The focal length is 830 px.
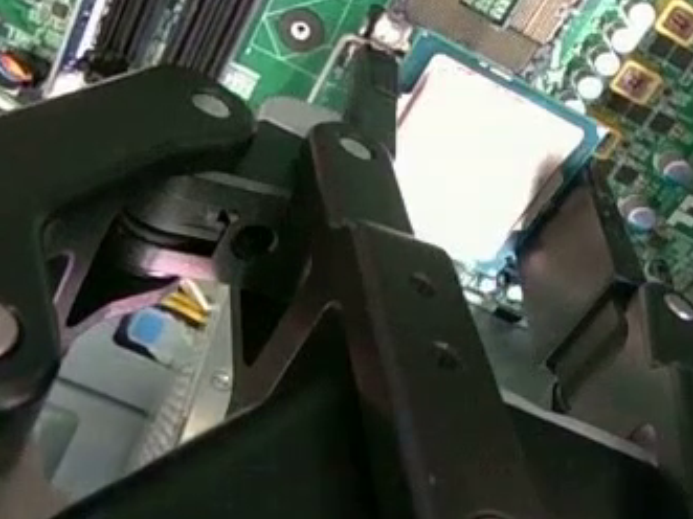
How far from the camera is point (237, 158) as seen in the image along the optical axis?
0.351 feet

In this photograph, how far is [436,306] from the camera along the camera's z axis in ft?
0.277

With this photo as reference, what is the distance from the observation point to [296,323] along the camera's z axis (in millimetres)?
98

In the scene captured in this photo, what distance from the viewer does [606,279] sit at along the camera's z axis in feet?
0.411

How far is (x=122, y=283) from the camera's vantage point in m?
0.106

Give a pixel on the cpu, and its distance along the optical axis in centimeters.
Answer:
(486, 151), 14.5 centimeters

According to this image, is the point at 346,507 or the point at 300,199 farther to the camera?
the point at 300,199

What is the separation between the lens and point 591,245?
134 mm

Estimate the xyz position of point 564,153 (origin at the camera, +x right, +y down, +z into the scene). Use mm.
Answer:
(39, -19, 145)

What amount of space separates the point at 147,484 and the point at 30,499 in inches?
0.40

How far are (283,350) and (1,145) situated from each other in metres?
0.038

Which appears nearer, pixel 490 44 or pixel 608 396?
pixel 608 396

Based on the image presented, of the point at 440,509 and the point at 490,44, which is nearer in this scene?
the point at 440,509

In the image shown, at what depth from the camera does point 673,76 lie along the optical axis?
0.210 metres

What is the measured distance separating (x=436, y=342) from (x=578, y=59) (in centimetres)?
15.1

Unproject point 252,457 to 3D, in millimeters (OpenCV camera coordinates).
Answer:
(-8, 16, 70)

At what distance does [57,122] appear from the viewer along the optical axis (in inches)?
3.61
